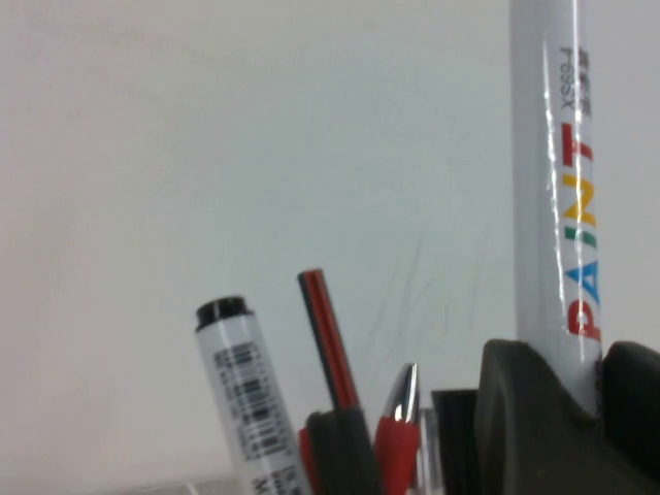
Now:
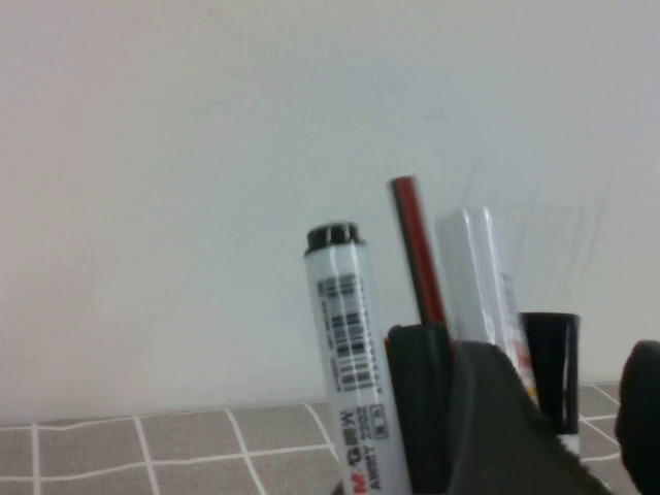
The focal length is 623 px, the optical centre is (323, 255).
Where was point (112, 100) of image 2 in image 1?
[64, 187]
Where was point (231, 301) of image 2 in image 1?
[190, 375]
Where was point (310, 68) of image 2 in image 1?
[259, 146]
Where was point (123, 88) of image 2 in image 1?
[74, 174]
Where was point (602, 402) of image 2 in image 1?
hidden
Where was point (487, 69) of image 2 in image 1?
[429, 138]
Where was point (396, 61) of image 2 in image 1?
[342, 135]
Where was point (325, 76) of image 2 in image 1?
[274, 153]
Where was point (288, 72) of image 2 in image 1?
[237, 151]
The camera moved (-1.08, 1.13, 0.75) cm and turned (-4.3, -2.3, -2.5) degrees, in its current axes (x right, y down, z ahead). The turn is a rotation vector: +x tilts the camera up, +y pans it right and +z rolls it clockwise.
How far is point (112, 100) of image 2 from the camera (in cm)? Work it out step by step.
Match in image 1: (64, 187)
Lens distortion: small
Corrected for the turn = (64, 187) rotated by (4.3, 2.3, 2.5) degrees = (94, 130)
Shift in y = 130 - 100 = 30 px
Pixels from centre = 130 - 255 = -125 px
Depth = (focal length * move down - pixels from centre * move ahead) / shift = (623 * 1.13 - (-125) * 0.75) / 30 = (703.99 - (-93.75)) / 30 = 797.74 / 30 = 26.6 cm
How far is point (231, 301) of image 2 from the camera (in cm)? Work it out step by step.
Match in image 1: (190, 375)
Lens distortion: small
Corrected for the turn = (190, 375) rotated by (4.3, 2.3, 2.5) degrees = (213, 321)
Shift in y = 321 - 301 = 20 px
Pixels from centre = 321 - 255 = 66 px
Depth = (focal length * move down - pixels from centre * move ahead) / shift = (623 * 1.13 - 66 * 0.75) / 20 = (703.99 - 49.5) / 20 = 654.49 / 20 = 32.7 cm
